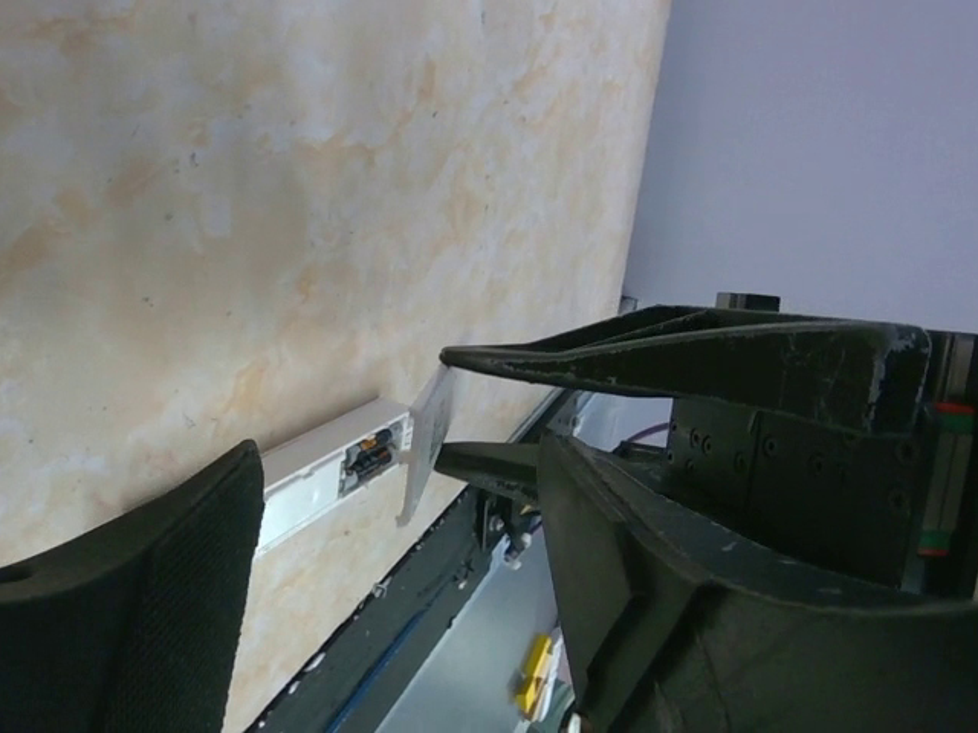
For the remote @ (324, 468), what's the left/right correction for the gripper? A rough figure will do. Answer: I'd say 35 mm left.
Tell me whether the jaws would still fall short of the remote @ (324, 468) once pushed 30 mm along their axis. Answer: yes
